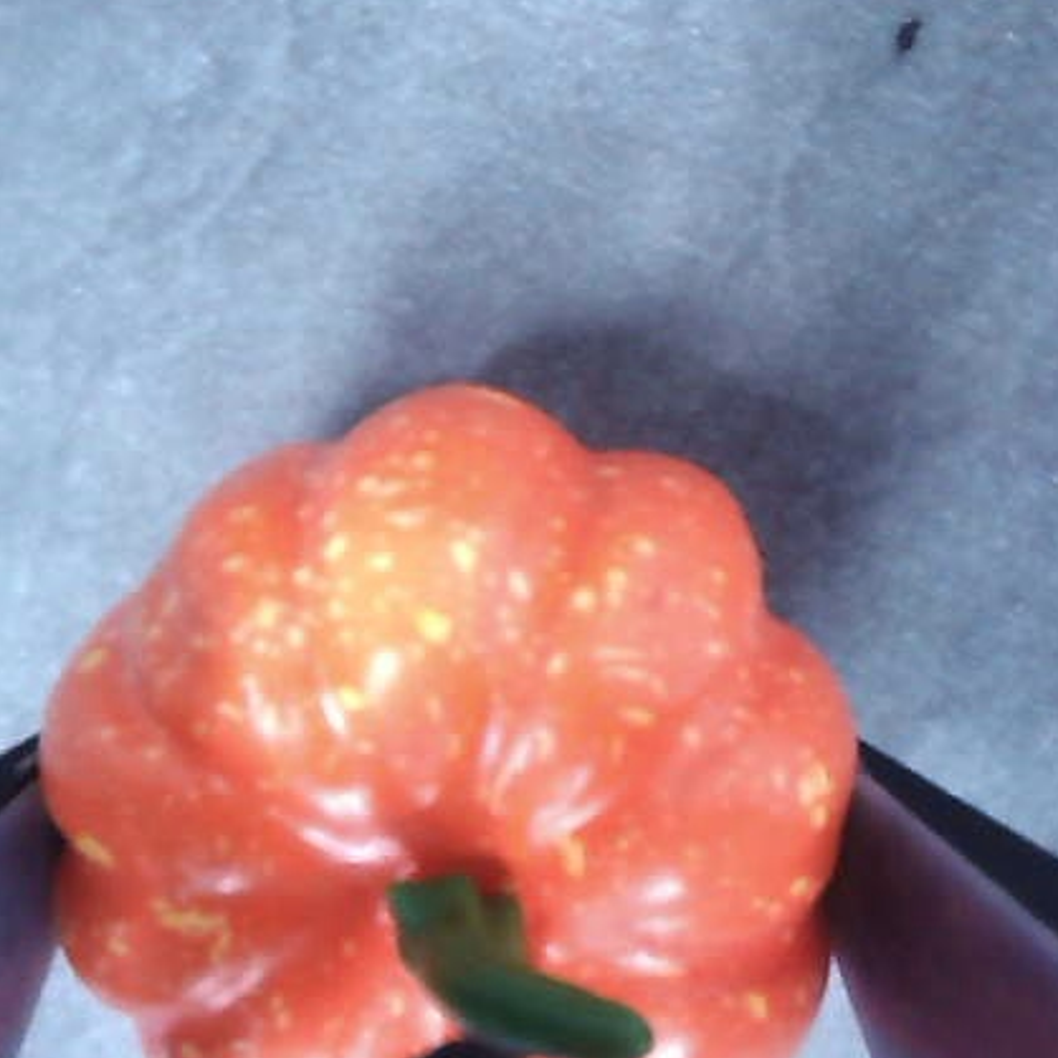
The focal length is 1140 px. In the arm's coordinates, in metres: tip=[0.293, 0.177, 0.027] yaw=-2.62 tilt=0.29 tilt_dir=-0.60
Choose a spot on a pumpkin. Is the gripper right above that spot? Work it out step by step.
Pumpkin: pixel (451, 659)
Going straight down, the gripper lands at: (444, 748)
Error right in the image ~ 0.005 m
Error up in the image ~ 0.019 m
Image right, in the arm's axes = (cos(yaw), sin(yaw)) = (cos(-2.62), sin(-2.62)) = (-0.867, -0.498)
Image up, in the arm's axes = (-sin(yaw), cos(yaw)) = (0.498, -0.867)
Move = error right * image right + error up * image up = 0.005 * (-0.867, -0.498) + 0.019 * (0.498, -0.867) = (0.005, -0.019) m
New position = tip + move = (0.293, 0.177) + (0.005, -0.019) = (0.298, 0.158) m
Distance to move = sqrt(0.005**2 + (-0.019)**2) = 0.01965 m
Lined up (within 0.02 m)? 0.01965 < 0.02, so yes
